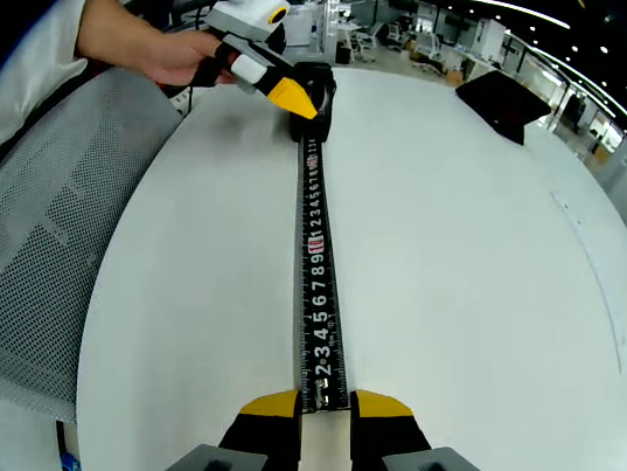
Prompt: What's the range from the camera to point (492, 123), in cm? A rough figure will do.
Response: 36

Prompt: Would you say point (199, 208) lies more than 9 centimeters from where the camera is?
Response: yes

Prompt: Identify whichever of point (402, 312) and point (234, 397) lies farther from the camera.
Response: point (402, 312)

